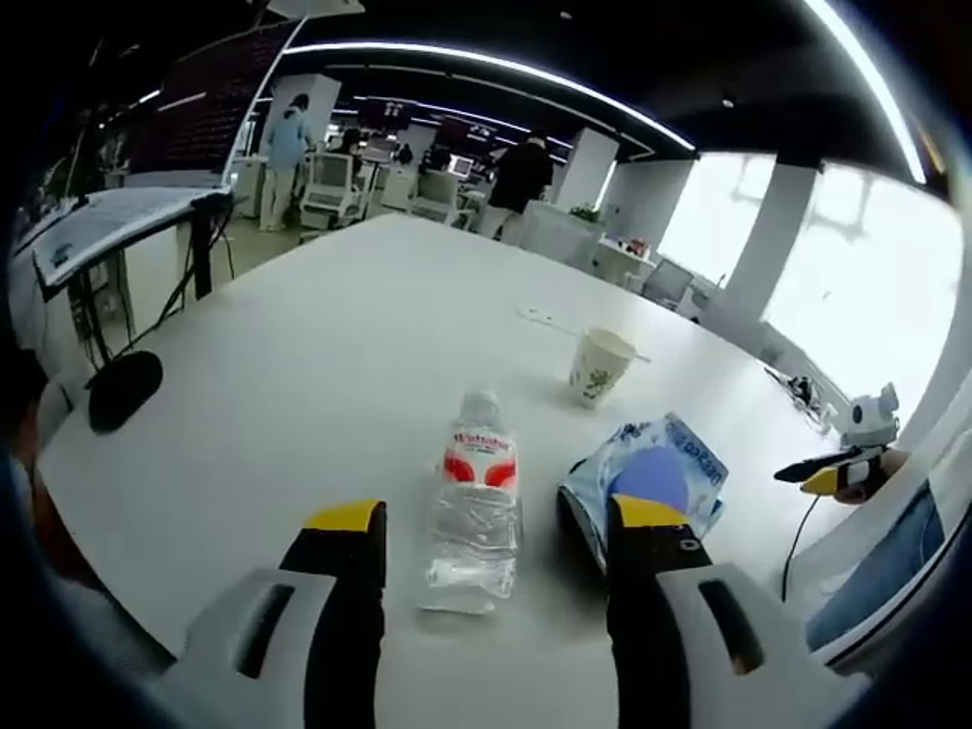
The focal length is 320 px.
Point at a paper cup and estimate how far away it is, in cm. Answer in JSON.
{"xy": [602, 365], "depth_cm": 34.3}
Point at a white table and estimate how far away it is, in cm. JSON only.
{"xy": [304, 365], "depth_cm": 28.1}
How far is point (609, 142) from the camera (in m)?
4.53
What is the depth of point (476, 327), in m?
0.46
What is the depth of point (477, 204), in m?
2.91
